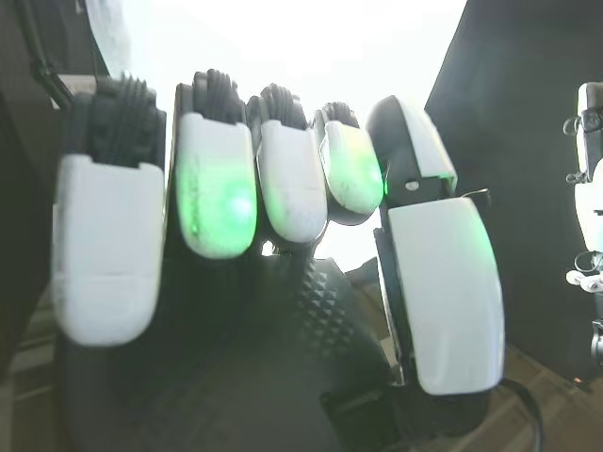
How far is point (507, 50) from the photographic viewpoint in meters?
0.590

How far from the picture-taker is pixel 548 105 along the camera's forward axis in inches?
22.47

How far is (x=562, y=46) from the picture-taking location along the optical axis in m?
0.542

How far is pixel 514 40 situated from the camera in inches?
22.82

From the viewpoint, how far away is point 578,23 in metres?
0.522

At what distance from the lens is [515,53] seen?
0.584m
